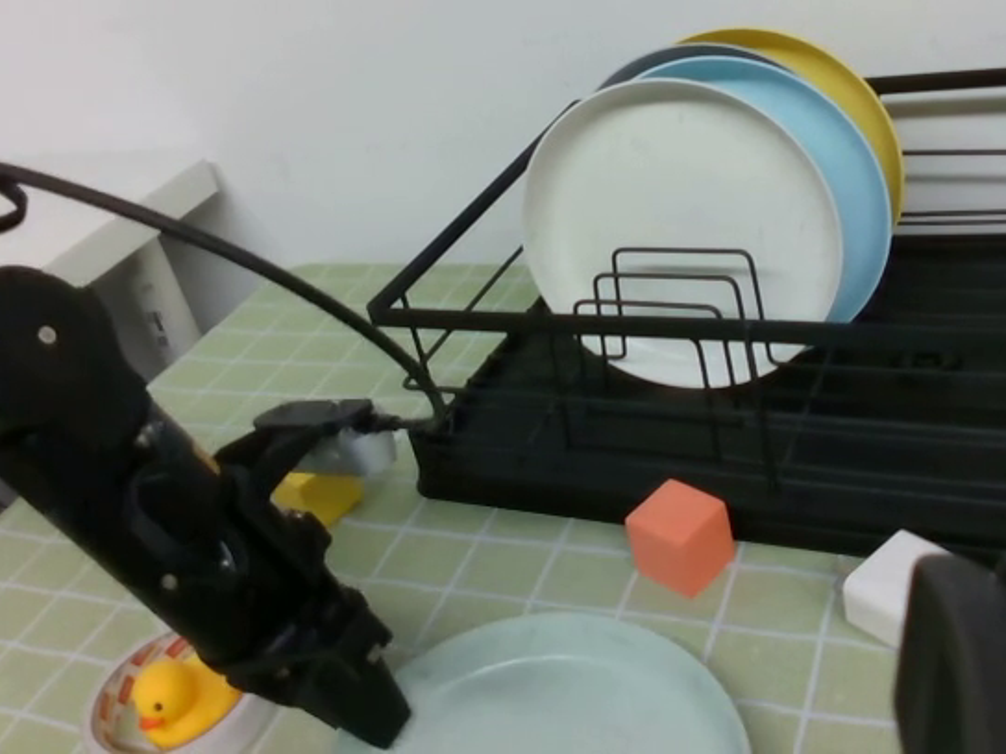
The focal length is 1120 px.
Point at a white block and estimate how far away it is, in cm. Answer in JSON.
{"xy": [877, 588], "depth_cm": 49.2}
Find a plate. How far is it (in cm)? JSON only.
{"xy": [552, 681], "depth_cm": 52.6}
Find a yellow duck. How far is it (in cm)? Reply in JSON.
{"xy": [182, 699], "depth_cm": 52.9}
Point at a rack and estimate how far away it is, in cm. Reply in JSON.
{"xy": [962, 416], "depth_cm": 58.8}
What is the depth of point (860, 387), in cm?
62.6
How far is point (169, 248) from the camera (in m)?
1.102
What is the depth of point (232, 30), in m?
0.931
